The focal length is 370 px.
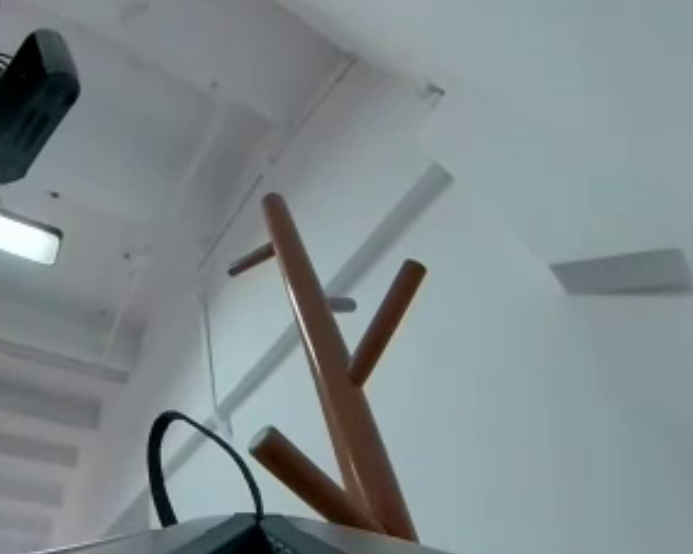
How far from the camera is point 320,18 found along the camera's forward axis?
4.286 feet

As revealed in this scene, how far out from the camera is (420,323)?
907 millimetres

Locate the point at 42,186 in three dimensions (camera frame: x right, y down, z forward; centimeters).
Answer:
(-163.6, -55.9, 160.5)

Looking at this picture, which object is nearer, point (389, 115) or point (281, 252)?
point (281, 252)

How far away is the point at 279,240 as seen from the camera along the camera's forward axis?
36.9 cm

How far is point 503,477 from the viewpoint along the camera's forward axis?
616mm

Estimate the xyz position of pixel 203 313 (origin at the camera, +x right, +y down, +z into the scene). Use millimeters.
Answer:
(-737, 182, 1804)

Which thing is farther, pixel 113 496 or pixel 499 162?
pixel 113 496

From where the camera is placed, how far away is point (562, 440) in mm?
576

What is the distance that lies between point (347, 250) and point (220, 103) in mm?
1117

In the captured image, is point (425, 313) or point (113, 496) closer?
point (425, 313)

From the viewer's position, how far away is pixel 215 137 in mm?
1797

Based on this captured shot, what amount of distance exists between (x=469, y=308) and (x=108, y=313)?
254.8cm

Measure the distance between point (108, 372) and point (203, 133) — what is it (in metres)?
2.079

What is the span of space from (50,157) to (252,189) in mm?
1110

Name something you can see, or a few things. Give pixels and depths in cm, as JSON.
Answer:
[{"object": "coat rack", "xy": [333, 369], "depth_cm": 24.8}]

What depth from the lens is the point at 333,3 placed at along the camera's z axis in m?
1.024

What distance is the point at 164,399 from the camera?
1.841m
